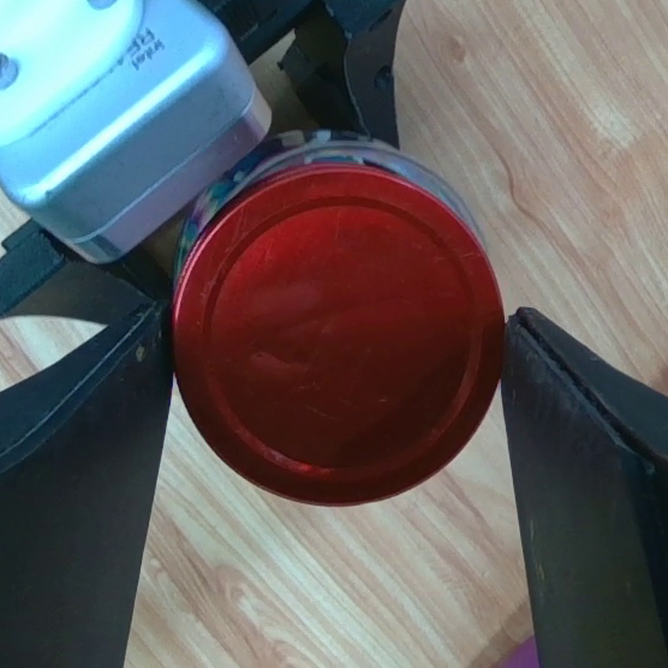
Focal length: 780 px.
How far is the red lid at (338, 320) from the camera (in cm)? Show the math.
True size ≈ 6.2 cm
Edges: (338, 165), (338, 504)
Apparent size = 504 - 165 = 339 px
Depth = focal length · true size / apparent size = 780 · 6.2 / 339 = 14.3 cm
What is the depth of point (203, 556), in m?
0.293
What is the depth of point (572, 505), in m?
0.098
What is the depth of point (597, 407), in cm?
9.3
